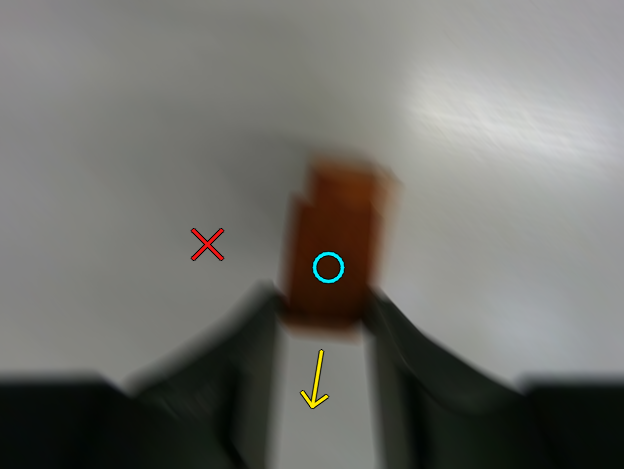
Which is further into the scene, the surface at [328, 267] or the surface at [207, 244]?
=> the surface at [207, 244]
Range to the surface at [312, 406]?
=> 0.319 metres
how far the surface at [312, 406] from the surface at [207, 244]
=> 0.140 metres
